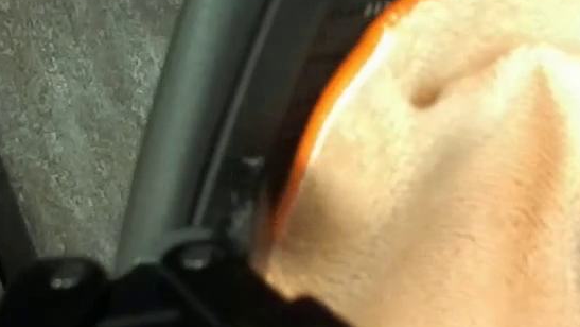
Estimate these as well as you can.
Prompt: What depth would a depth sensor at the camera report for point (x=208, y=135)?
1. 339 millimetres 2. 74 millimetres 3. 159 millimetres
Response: 3.

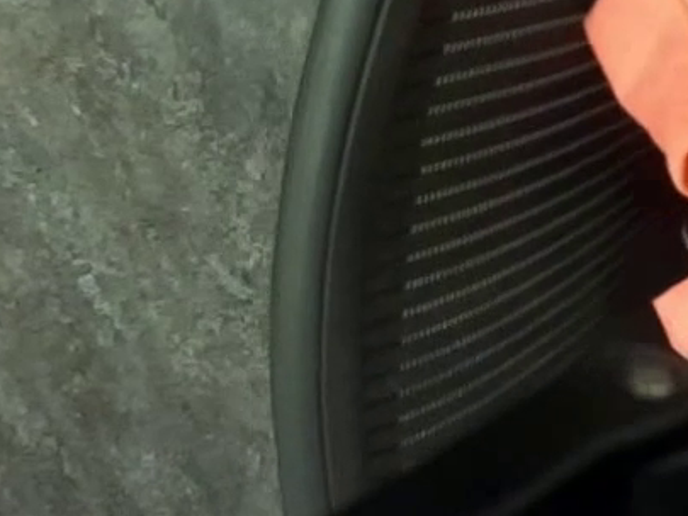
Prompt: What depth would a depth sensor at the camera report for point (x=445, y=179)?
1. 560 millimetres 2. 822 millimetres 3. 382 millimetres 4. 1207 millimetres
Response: 3.

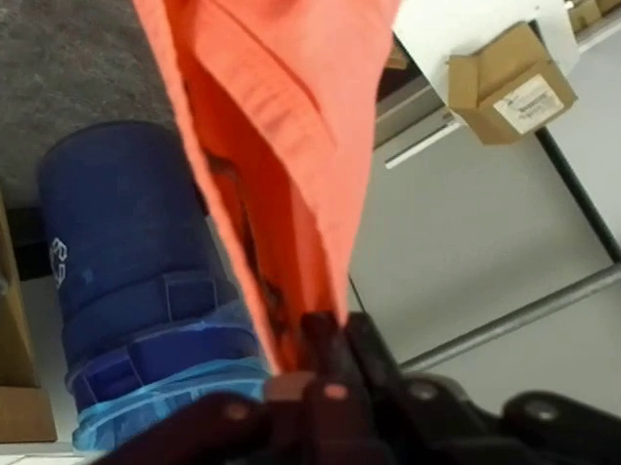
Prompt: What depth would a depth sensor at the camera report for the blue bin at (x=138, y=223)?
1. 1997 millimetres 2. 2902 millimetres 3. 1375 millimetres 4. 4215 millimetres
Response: 1.

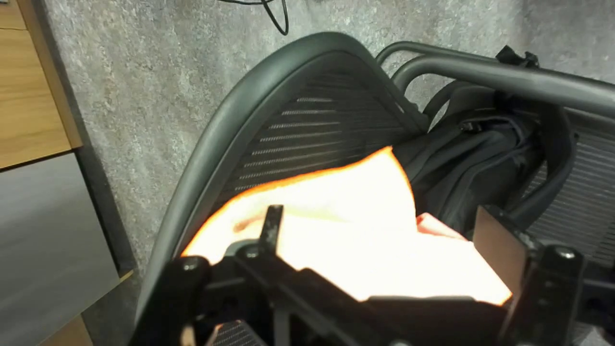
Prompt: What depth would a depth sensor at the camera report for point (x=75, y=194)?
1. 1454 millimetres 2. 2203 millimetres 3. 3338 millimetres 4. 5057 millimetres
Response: 1.

